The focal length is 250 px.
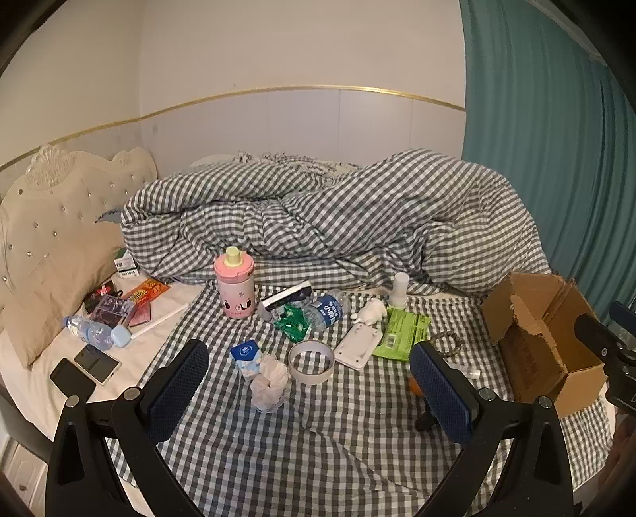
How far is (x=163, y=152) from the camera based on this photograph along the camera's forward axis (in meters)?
1.301

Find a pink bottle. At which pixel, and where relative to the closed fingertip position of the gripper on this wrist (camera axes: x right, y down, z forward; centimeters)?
(233,286), offset (-15.2, -0.6, 35.3)

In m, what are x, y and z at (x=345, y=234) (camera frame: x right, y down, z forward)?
(0.079, -0.083, 0.521)

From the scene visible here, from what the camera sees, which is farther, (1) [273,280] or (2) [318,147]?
(2) [318,147]

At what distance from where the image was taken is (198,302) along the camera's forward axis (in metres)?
0.555

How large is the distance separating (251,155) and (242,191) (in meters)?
0.462

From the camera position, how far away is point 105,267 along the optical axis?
612 mm

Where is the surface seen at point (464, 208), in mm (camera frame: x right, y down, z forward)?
(410, -166, 533)

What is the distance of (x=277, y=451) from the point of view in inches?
11.33

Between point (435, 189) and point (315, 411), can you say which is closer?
point (315, 411)

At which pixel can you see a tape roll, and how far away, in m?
(311, 378), 0.386 m

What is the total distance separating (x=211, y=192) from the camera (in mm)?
550

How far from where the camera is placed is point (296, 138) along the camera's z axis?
1.208 meters

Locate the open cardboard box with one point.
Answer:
(544,338)

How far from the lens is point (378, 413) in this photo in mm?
344

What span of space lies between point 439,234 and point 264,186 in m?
0.454

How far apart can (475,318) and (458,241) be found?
0.626 feet

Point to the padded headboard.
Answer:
(59,222)

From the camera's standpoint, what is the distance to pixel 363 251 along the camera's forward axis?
571mm

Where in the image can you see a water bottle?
[328,310]

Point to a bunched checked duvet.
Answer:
[338, 222]

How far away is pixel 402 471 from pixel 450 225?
1.697ft

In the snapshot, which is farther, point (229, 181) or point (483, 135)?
point (483, 135)
